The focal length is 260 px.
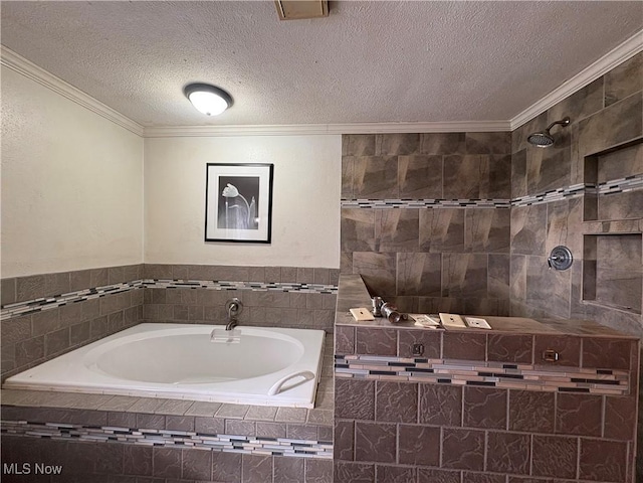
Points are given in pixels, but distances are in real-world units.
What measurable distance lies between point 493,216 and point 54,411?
115 inches

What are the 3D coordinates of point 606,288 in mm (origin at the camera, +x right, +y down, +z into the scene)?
(1437, 236, 1312)

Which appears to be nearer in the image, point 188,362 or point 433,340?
point 433,340

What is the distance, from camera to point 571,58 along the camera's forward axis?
129cm

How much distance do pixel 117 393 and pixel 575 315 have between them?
2480 millimetres

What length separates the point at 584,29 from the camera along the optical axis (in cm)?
111

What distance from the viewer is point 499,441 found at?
94 cm

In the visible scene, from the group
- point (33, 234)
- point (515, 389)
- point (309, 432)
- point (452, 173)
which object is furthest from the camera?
point (452, 173)

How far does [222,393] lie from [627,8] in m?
2.37

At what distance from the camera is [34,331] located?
4.95 ft

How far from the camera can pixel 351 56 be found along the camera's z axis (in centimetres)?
130

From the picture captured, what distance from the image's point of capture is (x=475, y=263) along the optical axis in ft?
6.85

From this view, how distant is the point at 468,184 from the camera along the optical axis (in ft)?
6.82

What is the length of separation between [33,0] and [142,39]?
1.15 ft

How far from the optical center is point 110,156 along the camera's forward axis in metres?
1.97

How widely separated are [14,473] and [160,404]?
2.35 ft

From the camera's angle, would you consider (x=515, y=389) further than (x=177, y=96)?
No

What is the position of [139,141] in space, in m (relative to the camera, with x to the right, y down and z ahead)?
(-1.57, -0.86, 2.25)

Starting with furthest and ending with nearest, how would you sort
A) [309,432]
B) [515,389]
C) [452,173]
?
1. [452,173]
2. [309,432]
3. [515,389]

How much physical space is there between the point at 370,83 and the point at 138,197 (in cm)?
208

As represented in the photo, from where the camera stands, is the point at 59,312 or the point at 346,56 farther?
the point at 59,312

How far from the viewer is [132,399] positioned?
1.29 m

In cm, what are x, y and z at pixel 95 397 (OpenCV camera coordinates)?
(-113, 78, 130)
